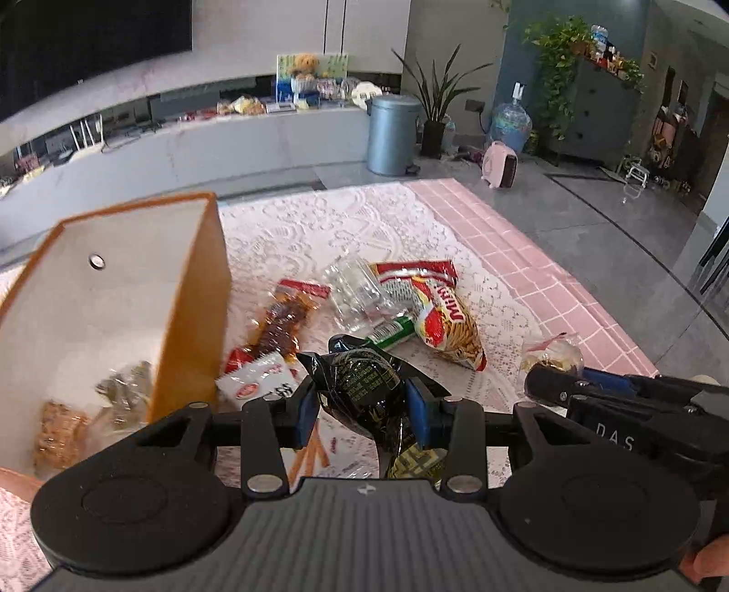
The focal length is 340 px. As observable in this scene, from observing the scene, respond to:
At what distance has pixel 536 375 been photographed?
6.93 inches

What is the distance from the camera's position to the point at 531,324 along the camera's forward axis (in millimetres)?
373

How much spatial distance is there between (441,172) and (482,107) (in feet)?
2.83

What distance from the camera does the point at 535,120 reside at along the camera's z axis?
2169mm

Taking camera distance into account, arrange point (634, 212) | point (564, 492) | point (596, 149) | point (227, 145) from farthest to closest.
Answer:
point (596, 149) → point (634, 212) → point (227, 145) → point (564, 492)

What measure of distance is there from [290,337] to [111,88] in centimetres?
182.5

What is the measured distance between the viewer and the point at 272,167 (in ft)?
5.20

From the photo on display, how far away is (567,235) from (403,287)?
1443mm

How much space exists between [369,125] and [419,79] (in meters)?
0.53

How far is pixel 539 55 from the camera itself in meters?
1.79

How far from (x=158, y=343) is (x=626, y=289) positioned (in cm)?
161.7

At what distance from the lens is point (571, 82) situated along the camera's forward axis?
1779 mm

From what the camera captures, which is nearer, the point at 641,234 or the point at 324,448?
the point at 324,448

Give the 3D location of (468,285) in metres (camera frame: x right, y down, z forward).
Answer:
(0.130, -0.024, 0.413)

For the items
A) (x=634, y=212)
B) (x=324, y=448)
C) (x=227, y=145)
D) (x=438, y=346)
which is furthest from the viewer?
(x=634, y=212)

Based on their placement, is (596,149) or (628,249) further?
(596,149)

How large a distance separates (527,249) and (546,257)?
0.03 meters

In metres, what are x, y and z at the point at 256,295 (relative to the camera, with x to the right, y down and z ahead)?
(-0.122, -0.011, 0.373)

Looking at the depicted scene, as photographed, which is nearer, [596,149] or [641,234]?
[641,234]

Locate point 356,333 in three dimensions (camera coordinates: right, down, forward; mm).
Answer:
(-8, 29, 342)

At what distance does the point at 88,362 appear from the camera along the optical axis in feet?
0.90

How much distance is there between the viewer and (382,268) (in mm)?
394

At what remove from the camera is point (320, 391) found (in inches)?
5.51
